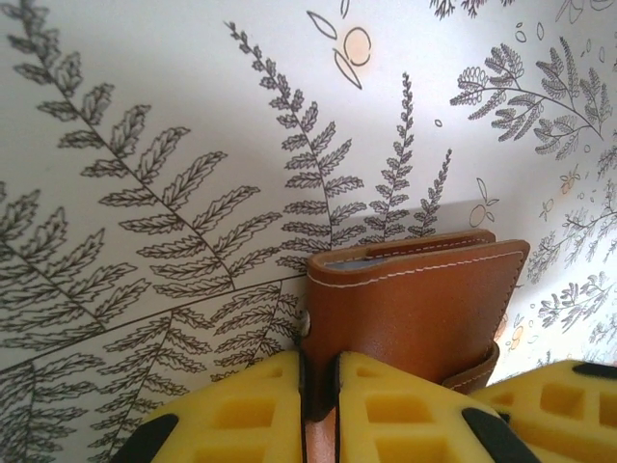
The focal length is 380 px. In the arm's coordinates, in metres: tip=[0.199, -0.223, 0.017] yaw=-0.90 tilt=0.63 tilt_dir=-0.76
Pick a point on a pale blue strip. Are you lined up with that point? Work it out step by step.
Pale blue strip: pixel (353, 263)
Where the gripper would land if lowered vertically: (319, 369)
Gap right in the picture ≈ 0.010 m
Gap up in the picture ≈ 0.027 m
Picture right, in the arm's axes = (cos(yaw), sin(yaw)) = (cos(-0.90), sin(-0.90)) = (0.622, -0.783)
Picture up, in the arm's axes = (-sin(yaw), cos(yaw)) = (0.783, 0.622)
Move = gap right * picture right + gap up * picture up = 0.010 * (0.622, -0.783) + 0.027 * (0.783, 0.622) = (0.027, 0.009) m
Target = tip + move = (0.199, -0.223) + (0.027, 0.009) = (0.226, -0.214) m
Length of the move = sqrt(0.027^2 + 0.009^2) = 0.028 m
Lined up (within 0.02 m)? 0.028 >= 0.02, so no
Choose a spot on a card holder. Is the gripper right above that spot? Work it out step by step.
Card holder: pixel (415, 309)
Where the gripper would land if lowered vertically: (319, 369)
Gap right in the picture ≈ 0.023 m
Gap up in the picture ≈ 0.013 m
Picture right, in the arm's axes = (cos(yaw), sin(yaw)) = (cos(-0.90), sin(-0.90)) = (0.622, -0.783)
Picture up, in the arm's axes = (-sin(yaw), cos(yaw)) = (0.783, 0.622)
Move = gap right * picture right + gap up * picture up = 0.023 * (0.622, -0.783) + 0.013 * (0.783, 0.622) = (0.024, -0.010) m
Target = tip + move = (0.199, -0.223) + (0.024, -0.010) = (0.223, -0.233) m
Length of the move = sqrt(0.024^2 + (-0.010)^2) = 0.026 m
Lined up (within 0.02 m)? 0.026 >= 0.02, so no
